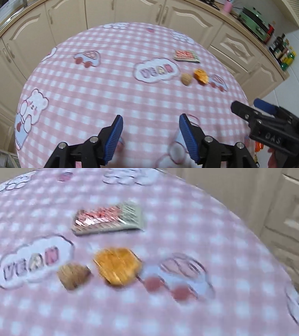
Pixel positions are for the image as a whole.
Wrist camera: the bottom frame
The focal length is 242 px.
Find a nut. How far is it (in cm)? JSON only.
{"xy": [73, 275], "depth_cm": 21.6}
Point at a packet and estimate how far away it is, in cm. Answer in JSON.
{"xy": [110, 219], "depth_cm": 24.0}
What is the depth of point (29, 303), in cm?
20.3
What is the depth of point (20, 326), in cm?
19.0
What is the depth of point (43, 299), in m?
0.204
